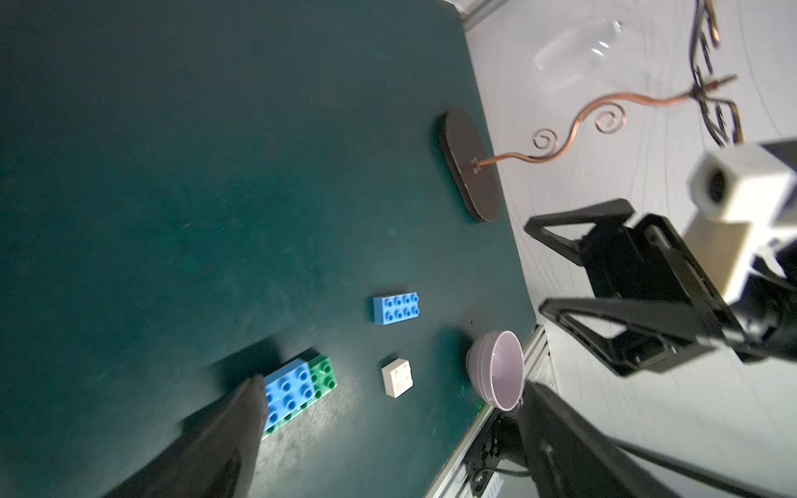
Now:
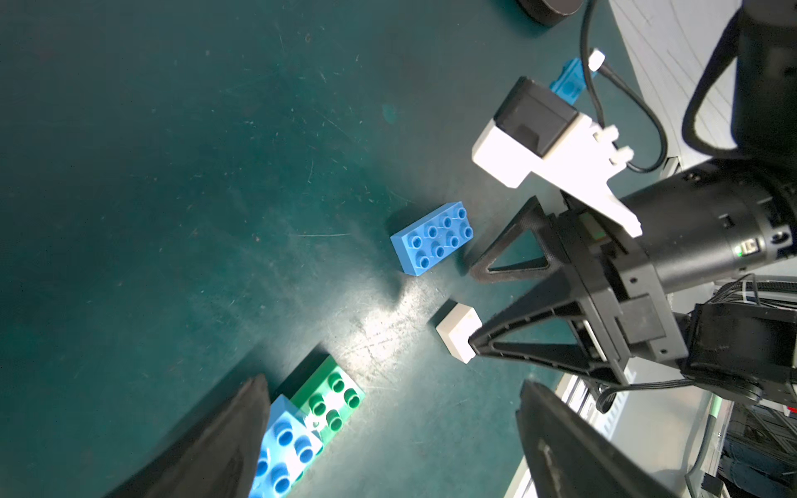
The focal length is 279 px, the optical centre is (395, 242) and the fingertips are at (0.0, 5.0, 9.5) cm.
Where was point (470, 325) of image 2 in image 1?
[403, 372]
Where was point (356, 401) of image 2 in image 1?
[332, 385]
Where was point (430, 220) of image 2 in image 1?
[398, 296]
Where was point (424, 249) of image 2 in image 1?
[391, 310]
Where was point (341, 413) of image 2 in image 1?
[322, 388]
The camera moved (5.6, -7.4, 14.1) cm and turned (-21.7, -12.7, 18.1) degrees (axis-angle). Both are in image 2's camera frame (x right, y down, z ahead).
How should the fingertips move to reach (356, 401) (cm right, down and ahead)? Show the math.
In image 1: (332, 385)
Lens distortion: small
Without the rotation = (332, 385) rotated by (21.7, 12.7, -18.1) degrees = (424, 270)
Parallax in y = 270 - 401 = -131 px
Pixels from centre = 270 - 242 = 28 px
Depth = (focal length * move down - pixels from centre * move ahead) / parallax = (279 * (-7.4) - 28 * 14.1) / (-131) = (-2064.6 - 394.8) / (-131) = -2459.4 / (-131) = 18.8 cm
Right of the camera ~ -2.6 cm
Down from the camera ~ 10.0 cm
Offset = (right, down, depth) - fingertips = (-2.6, 10.0, 18.8) - (0.0, 5.0, 9.5) = (-2.6, 5.0, 9.3) cm
Between the fingers? no
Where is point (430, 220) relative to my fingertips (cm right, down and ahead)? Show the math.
In image 1: (398, 296)
Lens distortion: small, but non-square pixels can throw off triangulation
Depth ~ 21.7 cm
Right of the camera = (x - centre x) * depth / focal length = (430 - 395) * 21.7 / 279 = 2.7 cm
Down from the camera = (y - centre y) * depth / focal length = (220 - 242) * 21.7 / 279 = -1.7 cm
Offset = (right, down, depth) - fingertips = (2.7, -1.7, 21.7) - (0.0, 5.0, 9.5) = (2.7, -6.7, 12.2) cm
Between the fingers? no
